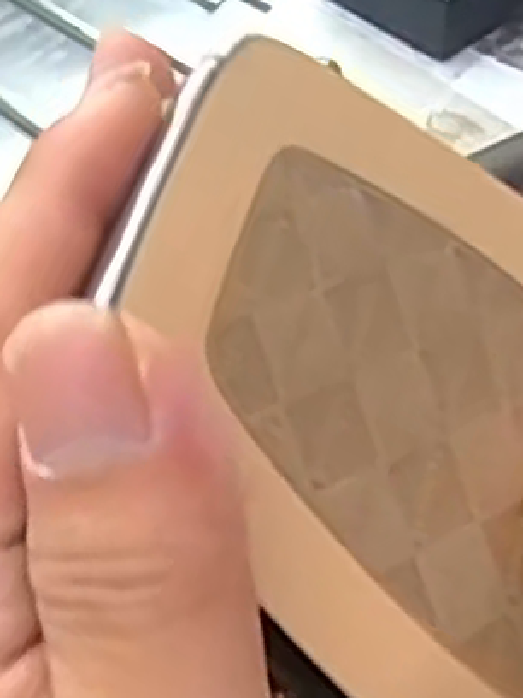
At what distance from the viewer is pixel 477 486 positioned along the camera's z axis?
17.1cm

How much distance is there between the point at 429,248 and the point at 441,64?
1.150 feet

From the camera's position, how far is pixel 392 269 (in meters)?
0.169

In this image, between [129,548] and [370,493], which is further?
[370,493]

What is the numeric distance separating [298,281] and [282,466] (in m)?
0.025

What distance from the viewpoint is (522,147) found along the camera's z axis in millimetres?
448

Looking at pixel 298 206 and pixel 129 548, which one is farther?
pixel 298 206

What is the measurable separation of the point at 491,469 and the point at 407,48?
0.367 metres

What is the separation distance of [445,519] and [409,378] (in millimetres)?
19

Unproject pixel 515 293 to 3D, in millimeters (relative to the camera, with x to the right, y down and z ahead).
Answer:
(38, -9, 180)

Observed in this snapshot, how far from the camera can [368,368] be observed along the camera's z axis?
0.164 m

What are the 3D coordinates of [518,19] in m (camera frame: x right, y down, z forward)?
(0.114, -0.146, 0.518)

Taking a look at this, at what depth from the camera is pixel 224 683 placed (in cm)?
12.8

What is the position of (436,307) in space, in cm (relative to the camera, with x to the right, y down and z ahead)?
(2.5, -0.6, 17.2)

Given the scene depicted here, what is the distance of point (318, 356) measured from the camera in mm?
160

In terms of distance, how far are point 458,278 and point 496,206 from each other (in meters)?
0.013

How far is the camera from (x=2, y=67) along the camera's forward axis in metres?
0.595

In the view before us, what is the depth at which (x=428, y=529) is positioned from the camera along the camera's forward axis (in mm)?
165

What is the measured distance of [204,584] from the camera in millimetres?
128
